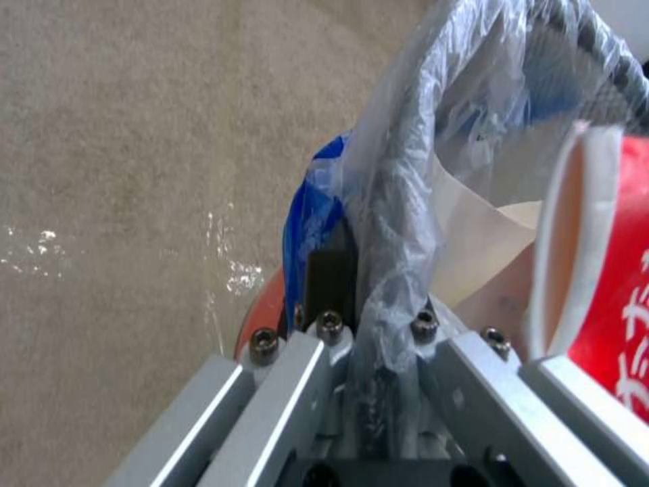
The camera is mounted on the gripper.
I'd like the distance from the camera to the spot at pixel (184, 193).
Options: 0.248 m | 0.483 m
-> 0.483 m
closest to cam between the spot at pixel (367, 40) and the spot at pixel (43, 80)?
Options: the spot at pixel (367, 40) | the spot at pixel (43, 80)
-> the spot at pixel (43, 80)
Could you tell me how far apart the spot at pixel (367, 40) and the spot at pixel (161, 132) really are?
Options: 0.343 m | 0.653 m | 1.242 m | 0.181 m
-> 0.653 m
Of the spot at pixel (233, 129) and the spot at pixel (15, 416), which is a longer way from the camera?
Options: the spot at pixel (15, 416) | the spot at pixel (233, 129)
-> the spot at pixel (233, 129)
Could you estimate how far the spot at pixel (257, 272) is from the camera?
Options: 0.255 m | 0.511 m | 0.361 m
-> 0.511 m
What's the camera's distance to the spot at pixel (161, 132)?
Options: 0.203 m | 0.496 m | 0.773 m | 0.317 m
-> 0.496 m
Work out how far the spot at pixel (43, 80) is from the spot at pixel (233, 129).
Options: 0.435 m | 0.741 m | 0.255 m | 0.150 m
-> 0.255 m
